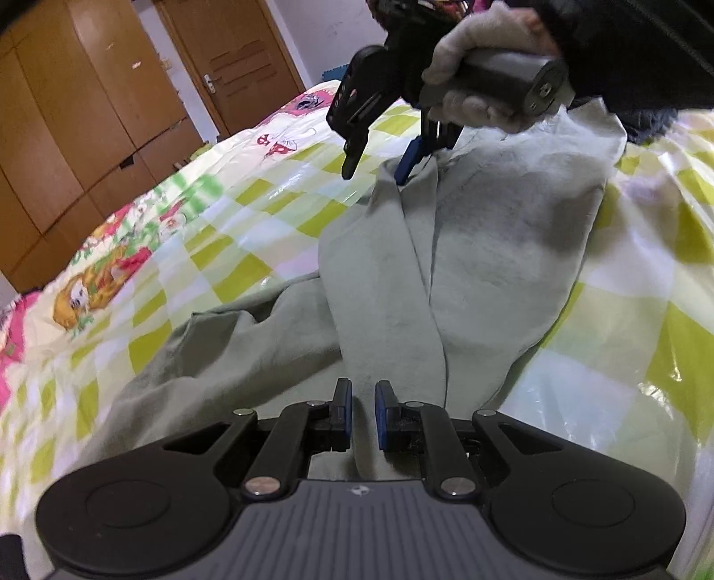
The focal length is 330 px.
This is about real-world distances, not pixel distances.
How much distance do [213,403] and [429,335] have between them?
0.135 m

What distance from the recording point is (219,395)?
18.8 cm

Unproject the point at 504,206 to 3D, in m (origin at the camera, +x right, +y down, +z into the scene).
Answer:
(0.117, -0.082, 0.241)

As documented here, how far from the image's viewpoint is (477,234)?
0.755 ft

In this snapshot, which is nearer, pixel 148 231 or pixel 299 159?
pixel 299 159

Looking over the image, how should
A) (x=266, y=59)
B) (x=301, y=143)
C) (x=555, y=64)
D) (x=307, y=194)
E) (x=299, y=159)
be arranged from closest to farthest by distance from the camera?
(x=555, y=64) < (x=307, y=194) < (x=299, y=159) < (x=301, y=143) < (x=266, y=59)

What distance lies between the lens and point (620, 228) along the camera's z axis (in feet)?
0.561

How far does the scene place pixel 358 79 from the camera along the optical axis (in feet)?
0.687

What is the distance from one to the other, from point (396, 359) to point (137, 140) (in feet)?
7.245

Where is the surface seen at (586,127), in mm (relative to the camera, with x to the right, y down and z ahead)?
(282, -225, 295)

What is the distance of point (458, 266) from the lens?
216 millimetres

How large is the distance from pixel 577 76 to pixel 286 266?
0.890ft

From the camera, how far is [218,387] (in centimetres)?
19.1

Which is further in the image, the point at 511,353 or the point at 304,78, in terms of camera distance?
the point at 304,78

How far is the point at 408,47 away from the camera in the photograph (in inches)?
7.33

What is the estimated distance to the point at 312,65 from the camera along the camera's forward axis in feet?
7.627

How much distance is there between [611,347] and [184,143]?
2.310 m

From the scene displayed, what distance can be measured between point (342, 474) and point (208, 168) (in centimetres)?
90.6

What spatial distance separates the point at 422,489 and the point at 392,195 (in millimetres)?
250

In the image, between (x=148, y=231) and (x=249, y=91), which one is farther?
(x=249, y=91)

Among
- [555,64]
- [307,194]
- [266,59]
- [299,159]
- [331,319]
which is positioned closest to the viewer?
[555,64]

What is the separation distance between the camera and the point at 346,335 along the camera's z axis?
185 millimetres

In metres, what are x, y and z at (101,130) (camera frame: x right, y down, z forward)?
(-1.551, -1.070, 1.323)
